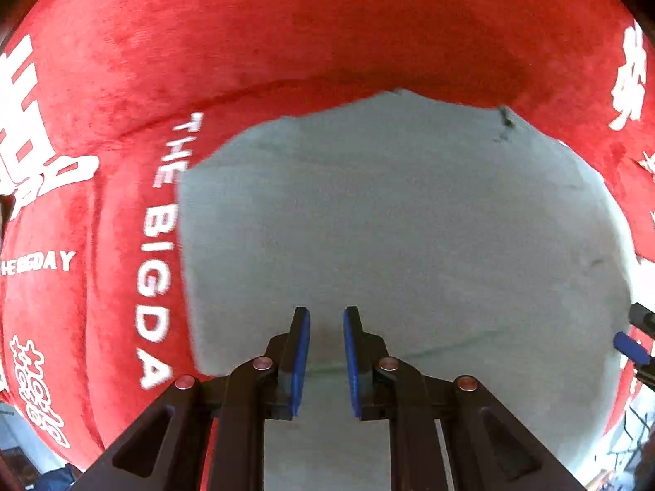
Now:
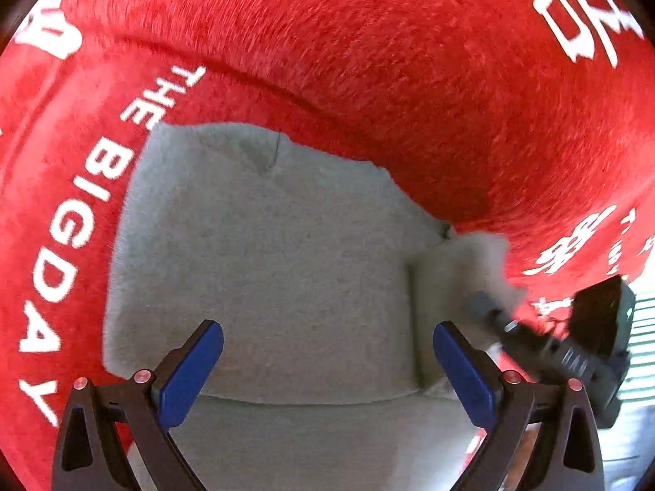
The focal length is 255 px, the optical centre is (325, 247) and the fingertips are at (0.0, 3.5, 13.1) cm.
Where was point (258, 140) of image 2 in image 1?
[267, 134]
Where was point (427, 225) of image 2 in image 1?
[480, 119]
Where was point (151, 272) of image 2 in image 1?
[220, 286]
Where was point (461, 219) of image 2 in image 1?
[512, 98]
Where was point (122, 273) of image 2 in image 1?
[196, 296]
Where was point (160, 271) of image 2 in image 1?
[228, 282]
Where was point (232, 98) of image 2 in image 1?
[234, 116]
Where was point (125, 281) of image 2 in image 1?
[200, 301]
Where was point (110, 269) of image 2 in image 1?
[183, 296]
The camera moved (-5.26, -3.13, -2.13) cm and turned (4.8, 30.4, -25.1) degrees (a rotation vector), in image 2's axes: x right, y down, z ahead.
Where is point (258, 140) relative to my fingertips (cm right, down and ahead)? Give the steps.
Same point in image 1: (267, 134)
Lens distortion: small
Corrected for the turn = (267, 134) rotated by (-4.8, -30.4, 25.1) degrees = (169, 85)
Parallax in x = 169 - 258 = -89 px
Pixels from centre = 169 - 325 = -156 px
Depth = (focal length · move right - pixels from centre · move ahead) / parallax = (255 · (-5.26) - (-156) · (-2.13)) / (-89) = (-1341.3 - 332.28) / (-89) = -1673.58 / (-89) = 18.8 cm
Right of the camera ≈ -5.4 cm
Down from the camera ≈ -8.7 cm
From the fingertips = (right, down, depth) - fingertips = (-5.4, -8.7, 18.8) - (0.0, 3.5, 13.1) = (-5.4, -12.2, 5.7) cm
Would the fingertips close on that exact spot? no
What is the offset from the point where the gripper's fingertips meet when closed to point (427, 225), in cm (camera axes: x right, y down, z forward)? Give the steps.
Same point in image 1: (480, 119)
Lens distortion: too large to triangulate
Depth by eye ≈ 29.4 cm
Right of the camera ≈ 12.5 cm
Down from the camera ≈ -2.7 cm
From the fingertips = (right, down, depth) - fingertips = (12.5, -2.7, 29.4) - (0.0, 3.5, 13.1) = (12.5, -6.2, 16.3) cm
Would the fingertips close on that exact spot? no
